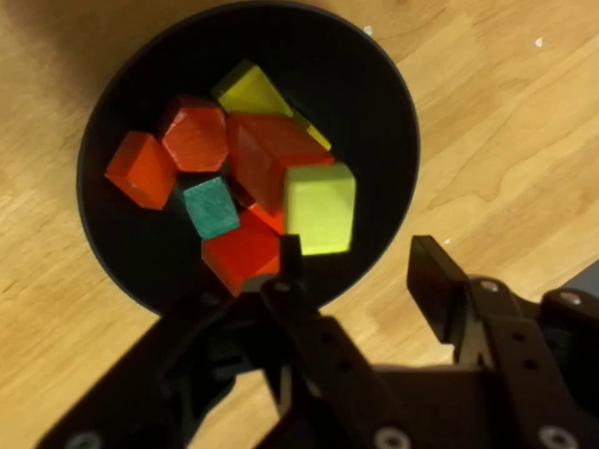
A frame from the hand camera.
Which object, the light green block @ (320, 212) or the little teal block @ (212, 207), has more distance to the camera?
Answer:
The little teal block, it's more distant.
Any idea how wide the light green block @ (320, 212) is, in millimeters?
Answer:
About 31 millimeters across.
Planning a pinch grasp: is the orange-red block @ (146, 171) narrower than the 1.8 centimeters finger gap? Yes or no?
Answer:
no
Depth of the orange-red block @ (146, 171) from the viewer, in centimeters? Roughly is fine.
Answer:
Roughly 23 centimeters from the viewpoint.
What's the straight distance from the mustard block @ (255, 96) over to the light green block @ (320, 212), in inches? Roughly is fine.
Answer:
Best guess: 3 inches.
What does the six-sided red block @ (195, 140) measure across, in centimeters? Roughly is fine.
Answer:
Something like 3 centimeters.
